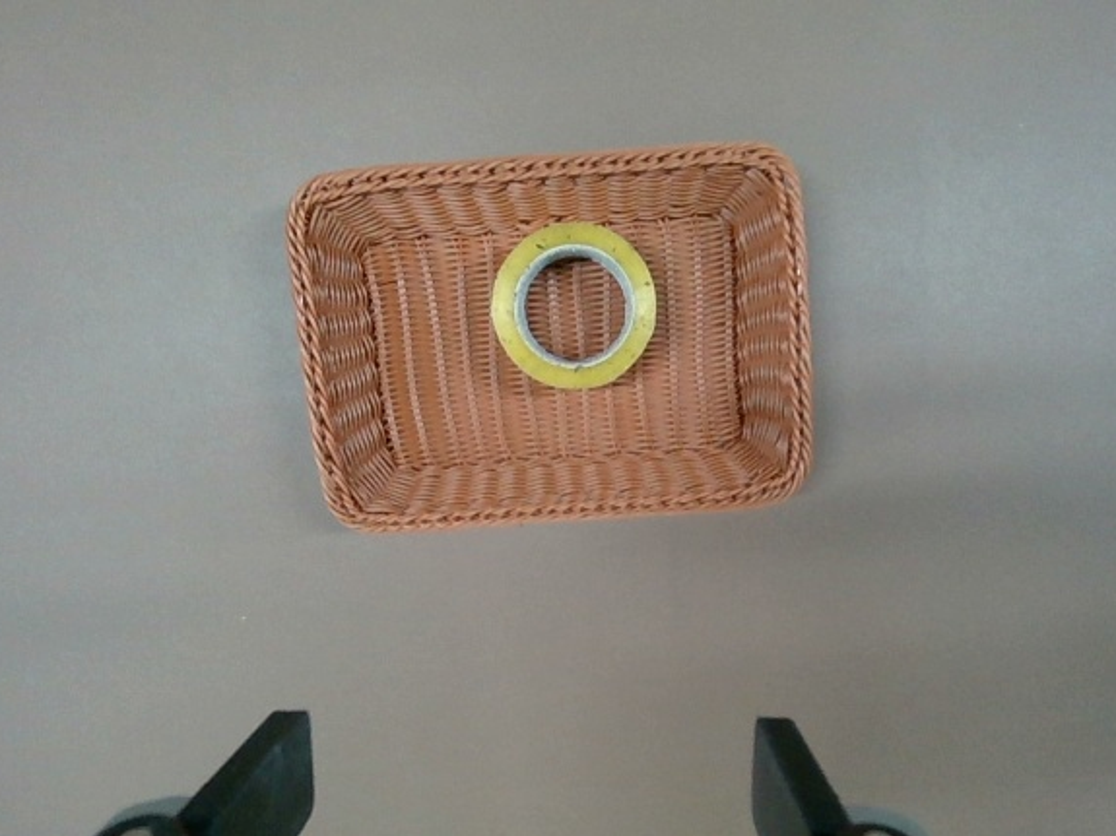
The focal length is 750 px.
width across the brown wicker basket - 24 cm
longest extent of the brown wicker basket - 35 cm
